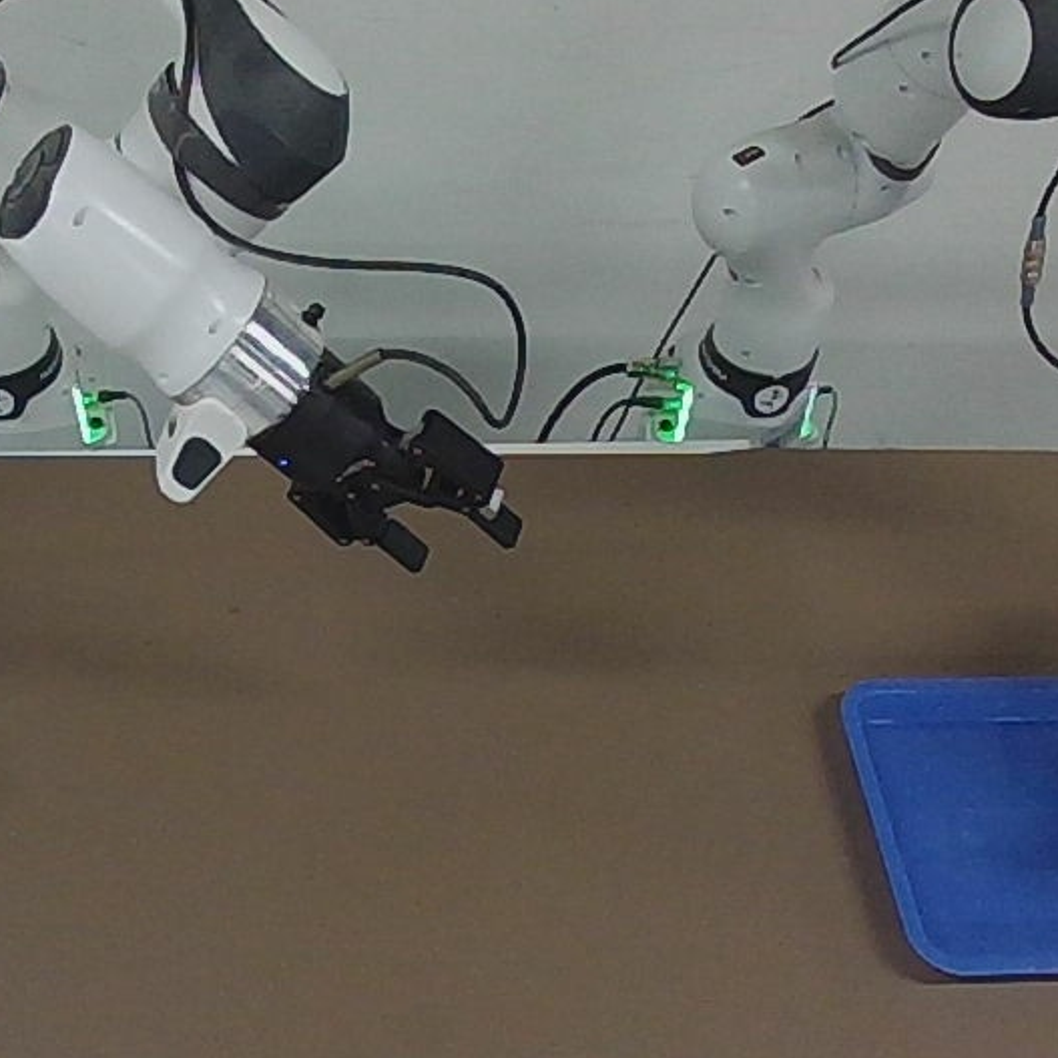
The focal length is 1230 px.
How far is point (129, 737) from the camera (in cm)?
104.4
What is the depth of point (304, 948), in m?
0.935
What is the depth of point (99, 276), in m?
0.637
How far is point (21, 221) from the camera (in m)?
0.630
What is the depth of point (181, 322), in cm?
66.1
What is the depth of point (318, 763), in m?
1.030
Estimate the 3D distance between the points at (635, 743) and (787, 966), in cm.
22.0
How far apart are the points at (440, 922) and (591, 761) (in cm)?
19.8
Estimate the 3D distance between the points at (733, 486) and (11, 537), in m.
0.706
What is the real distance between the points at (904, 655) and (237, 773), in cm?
60.0
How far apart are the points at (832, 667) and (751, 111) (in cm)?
91.5
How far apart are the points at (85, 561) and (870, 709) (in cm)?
71.8
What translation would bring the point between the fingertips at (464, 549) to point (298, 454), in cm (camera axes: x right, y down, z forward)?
-10.3, -4.4, -9.7
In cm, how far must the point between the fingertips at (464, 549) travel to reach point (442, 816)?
27.1
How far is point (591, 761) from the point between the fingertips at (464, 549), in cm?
29.7
